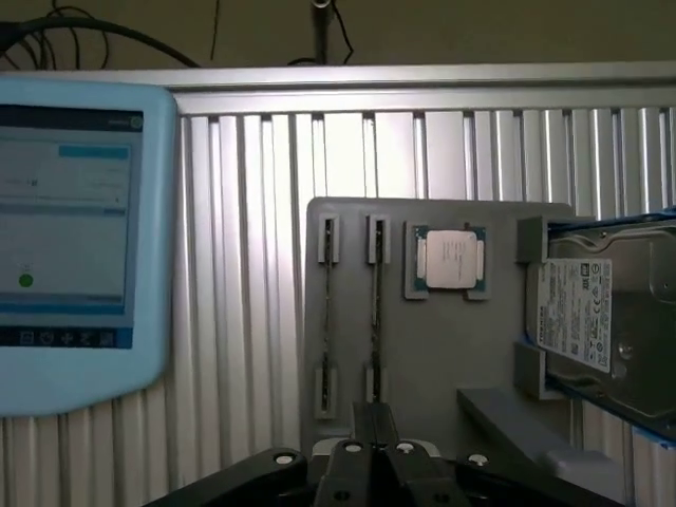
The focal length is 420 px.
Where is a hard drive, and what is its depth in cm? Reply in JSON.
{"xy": [602, 293], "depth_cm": 22.8}
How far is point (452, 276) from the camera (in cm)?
30.5
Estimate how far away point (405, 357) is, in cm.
31.6
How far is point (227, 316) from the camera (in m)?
0.319
